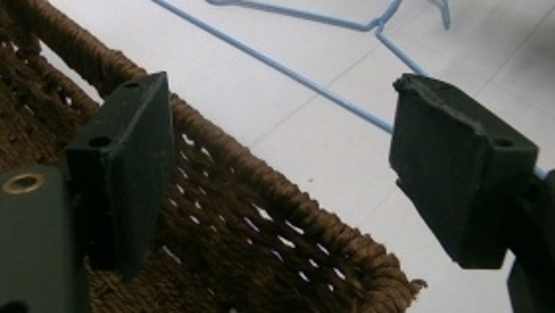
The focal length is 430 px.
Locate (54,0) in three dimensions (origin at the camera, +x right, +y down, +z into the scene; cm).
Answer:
(-20.3, -14.2, 37.5)

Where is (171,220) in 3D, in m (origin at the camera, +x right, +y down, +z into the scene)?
(-0.054, 0.032, 0.215)

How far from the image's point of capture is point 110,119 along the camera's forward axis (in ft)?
0.284

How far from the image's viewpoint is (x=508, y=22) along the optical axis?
436mm

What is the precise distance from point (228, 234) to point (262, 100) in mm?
169

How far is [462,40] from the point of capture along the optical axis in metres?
0.409

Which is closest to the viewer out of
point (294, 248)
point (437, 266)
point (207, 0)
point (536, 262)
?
point (536, 262)

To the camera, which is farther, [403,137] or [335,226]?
[335,226]

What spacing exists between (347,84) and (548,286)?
291mm

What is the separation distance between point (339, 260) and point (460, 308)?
0.493 ft

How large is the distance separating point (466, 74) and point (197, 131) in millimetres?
301

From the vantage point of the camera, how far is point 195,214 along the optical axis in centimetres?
19.4

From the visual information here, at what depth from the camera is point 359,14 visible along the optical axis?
41.6 centimetres

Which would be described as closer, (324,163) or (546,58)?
(324,163)

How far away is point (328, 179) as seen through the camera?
29.4cm

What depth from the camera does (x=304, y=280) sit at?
0.161m

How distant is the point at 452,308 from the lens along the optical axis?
25.1 cm

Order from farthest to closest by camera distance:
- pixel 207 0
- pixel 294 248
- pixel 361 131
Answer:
pixel 207 0 → pixel 361 131 → pixel 294 248

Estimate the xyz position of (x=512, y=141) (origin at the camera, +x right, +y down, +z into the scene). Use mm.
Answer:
(43, -3, 81)

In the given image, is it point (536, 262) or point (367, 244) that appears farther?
point (367, 244)

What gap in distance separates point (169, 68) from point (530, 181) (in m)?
0.300

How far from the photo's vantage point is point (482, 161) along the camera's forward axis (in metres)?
0.081
